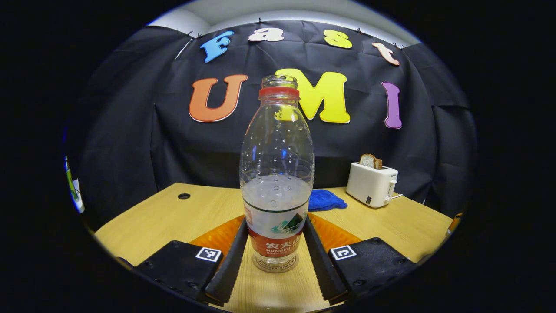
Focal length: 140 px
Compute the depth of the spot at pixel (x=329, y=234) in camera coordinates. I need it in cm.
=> Roughly 9.3 cm
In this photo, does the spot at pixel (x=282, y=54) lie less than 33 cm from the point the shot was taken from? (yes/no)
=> No
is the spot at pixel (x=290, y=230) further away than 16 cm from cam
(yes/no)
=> No
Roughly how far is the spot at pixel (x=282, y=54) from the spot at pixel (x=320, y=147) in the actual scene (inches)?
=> Roughly 22.3 in
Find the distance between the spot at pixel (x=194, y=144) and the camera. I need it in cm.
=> Roughly 54.6 cm
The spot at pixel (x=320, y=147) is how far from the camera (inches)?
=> Roughly 22.5 in
